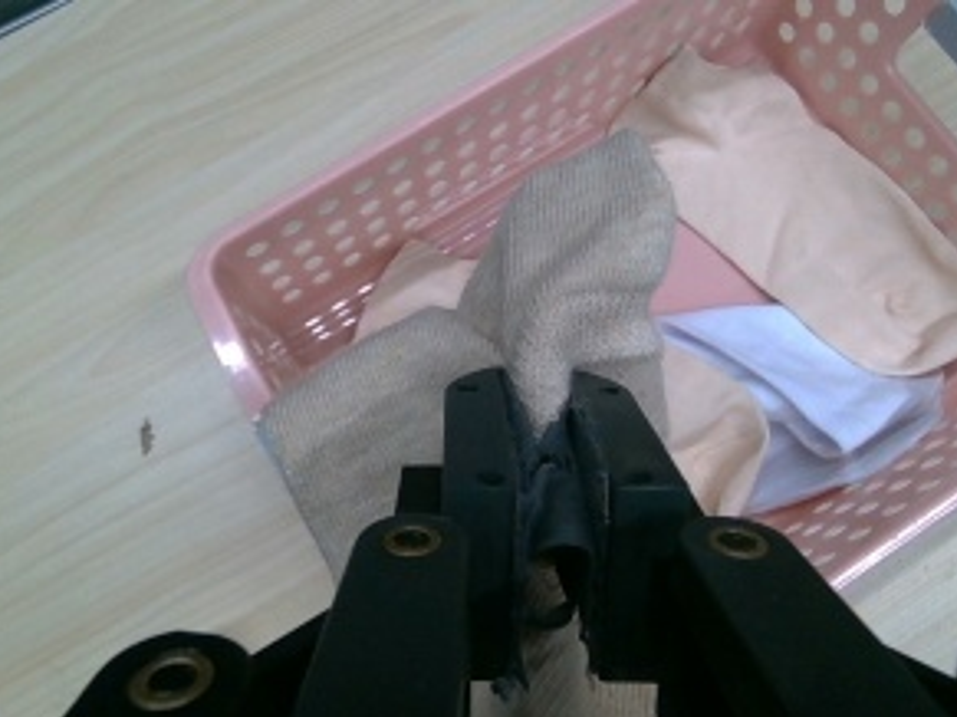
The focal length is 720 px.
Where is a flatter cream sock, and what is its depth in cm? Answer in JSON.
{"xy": [797, 205], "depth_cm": 32.7}
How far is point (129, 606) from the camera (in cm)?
30.5
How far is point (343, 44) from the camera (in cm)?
35.3
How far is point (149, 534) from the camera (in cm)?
31.0
